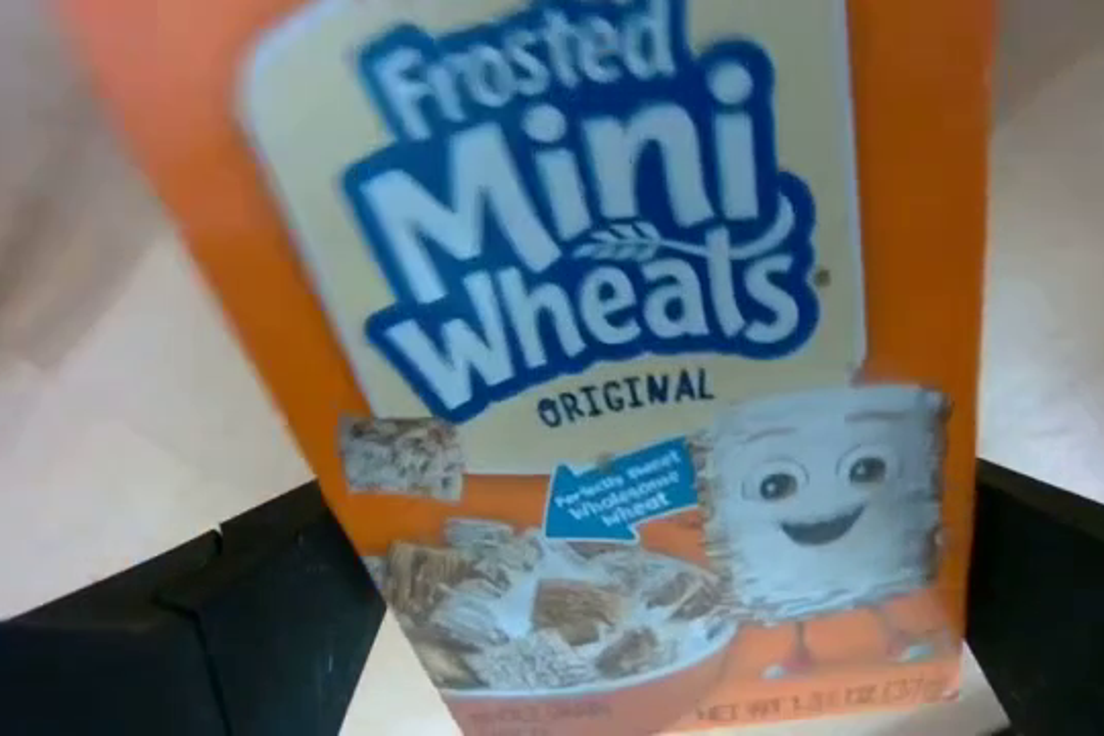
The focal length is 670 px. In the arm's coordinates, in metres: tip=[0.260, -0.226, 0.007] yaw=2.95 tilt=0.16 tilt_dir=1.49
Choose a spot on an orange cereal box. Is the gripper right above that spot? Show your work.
Orange cereal box: at (581, 225)
Going straight down, the gripper lands at: (675, 474)
Offset right in the image ≈ -0.014 m
Offset up in the image ≈ 0.051 m
Image right, in the arm's axes = (cos(yaw), sin(yaw)) = (cos(2.95), sin(2.95)) = (-0.982, 0.190)
Image up, in the arm's axes = (-sin(yaw), cos(yaw)) = (-0.190, -0.982)
Move = offset right × image right + offset up × image up = -0.014 × (-0.982, 0.190) + 0.051 × (-0.190, -0.982) = (0.004, -0.053) m
Goal = tip + move = (0.260, -0.226) + (0.004, -0.053) = (0.264, -0.279) m
Distance to move = √(0.004² + (-0.053)²) = 0.053 m
Lined up (within 0.02 m)? 0.053 ≥ 0.02, so no
